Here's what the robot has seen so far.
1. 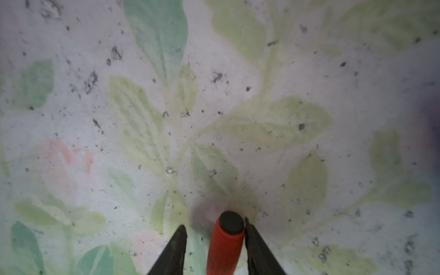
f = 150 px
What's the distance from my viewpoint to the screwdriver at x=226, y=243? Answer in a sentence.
The z-distance from the camera to the screwdriver at x=226, y=243 is 8.5 cm.
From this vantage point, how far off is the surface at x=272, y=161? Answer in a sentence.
From the viewpoint of this photo, the surface at x=272, y=161 is 8.9 cm away.
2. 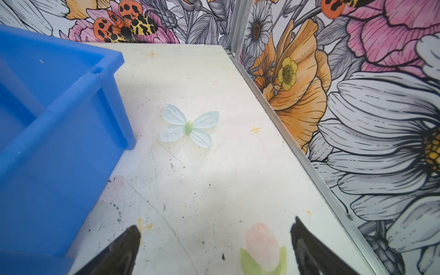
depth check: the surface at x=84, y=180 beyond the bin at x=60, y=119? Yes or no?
Yes
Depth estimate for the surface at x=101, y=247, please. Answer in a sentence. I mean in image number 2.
Seen from the camera, the surface at x=101, y=247 lies at a depth of 15.3 cm.
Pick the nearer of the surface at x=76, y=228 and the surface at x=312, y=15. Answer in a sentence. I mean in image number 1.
Between the surface at x=312, y=15 and the surface at x=76, y=228, the nearer to the camera turns out to be the surface at x=312, y=15.
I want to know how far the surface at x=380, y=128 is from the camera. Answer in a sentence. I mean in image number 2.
Along the camera's viewing axis, the surface at x=380, y=128 is 21.5 cm out.
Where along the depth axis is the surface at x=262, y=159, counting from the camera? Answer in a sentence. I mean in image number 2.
The camera sees the surface at x=262, y=159 at a depth of 25.2 cm.
